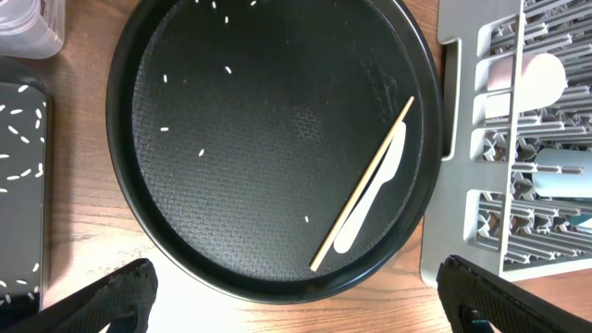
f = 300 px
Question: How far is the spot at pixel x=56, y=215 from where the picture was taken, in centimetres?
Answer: 23.3cm.

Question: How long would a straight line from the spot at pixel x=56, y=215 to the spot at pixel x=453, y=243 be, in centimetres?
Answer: 40.0cm.

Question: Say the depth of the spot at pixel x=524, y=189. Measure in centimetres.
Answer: 46.1cm.

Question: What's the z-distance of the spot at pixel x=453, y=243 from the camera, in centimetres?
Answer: 35.9cm.

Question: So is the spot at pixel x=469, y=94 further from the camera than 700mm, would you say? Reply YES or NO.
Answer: NO.

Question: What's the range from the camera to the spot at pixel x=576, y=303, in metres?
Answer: 0.580m.

